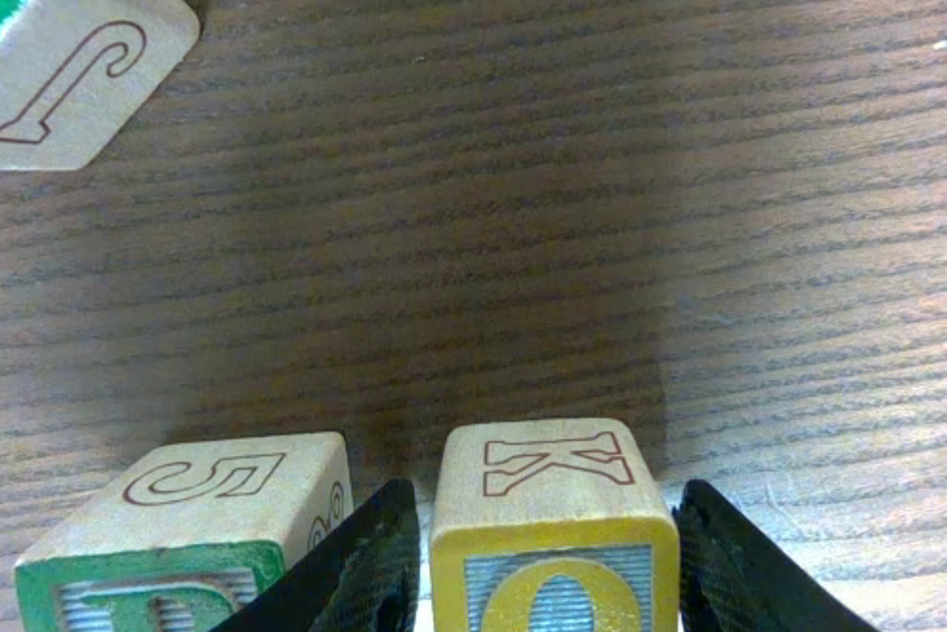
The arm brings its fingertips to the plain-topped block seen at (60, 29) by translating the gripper 4.9 centimetres to the left, 6.9 centimetres up and 0.1 centimetres back.
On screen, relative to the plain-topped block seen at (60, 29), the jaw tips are lower.
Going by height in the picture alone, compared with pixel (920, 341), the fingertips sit lower.
